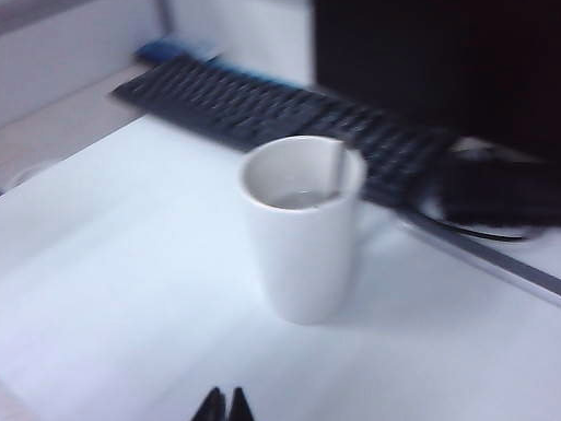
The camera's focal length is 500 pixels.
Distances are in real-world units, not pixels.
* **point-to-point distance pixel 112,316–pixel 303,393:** 16.9 cm.
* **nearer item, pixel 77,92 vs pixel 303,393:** Pixel 303,393.
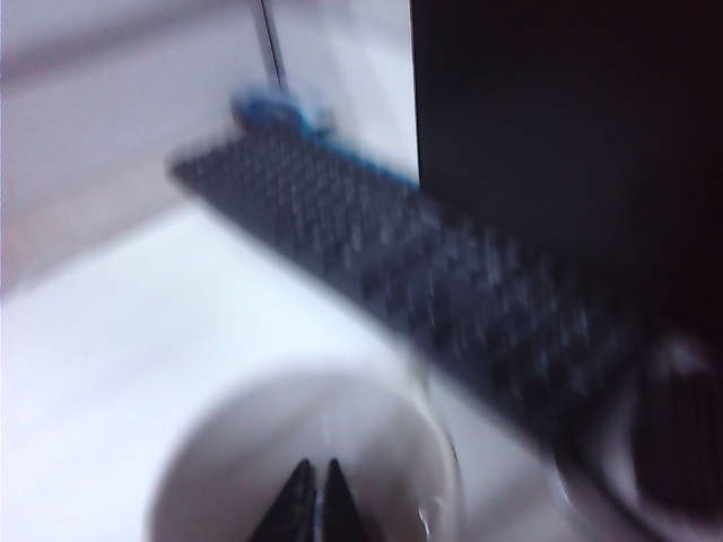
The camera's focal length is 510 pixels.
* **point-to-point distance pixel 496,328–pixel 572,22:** 16.6 cm.
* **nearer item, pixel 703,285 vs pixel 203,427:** Pixel 203,427.
